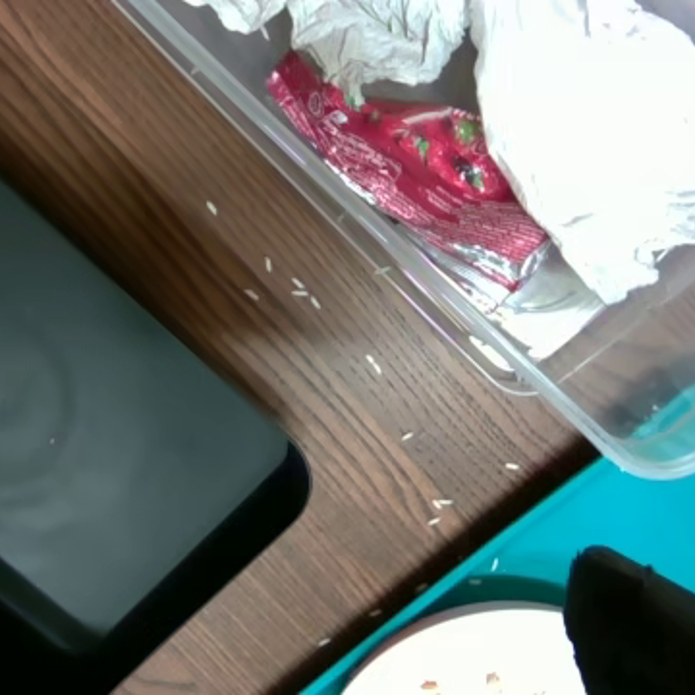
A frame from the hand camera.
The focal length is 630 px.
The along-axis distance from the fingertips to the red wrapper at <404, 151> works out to 17.3 cm.
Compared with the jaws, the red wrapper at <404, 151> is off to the right.
